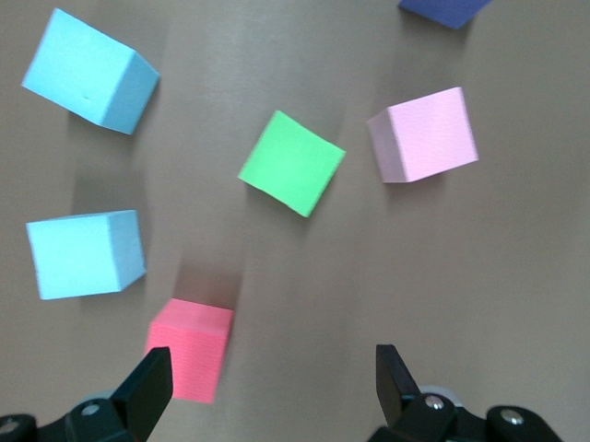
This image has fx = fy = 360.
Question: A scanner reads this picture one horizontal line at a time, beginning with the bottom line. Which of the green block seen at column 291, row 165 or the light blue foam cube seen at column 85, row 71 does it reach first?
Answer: The green block

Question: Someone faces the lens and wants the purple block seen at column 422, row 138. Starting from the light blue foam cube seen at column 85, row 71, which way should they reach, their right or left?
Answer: Left

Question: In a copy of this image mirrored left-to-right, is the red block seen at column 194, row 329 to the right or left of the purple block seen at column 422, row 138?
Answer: Right

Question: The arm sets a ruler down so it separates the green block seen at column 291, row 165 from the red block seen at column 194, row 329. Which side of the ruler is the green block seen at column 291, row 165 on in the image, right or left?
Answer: Right

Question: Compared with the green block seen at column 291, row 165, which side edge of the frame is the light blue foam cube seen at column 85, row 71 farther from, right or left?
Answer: Right

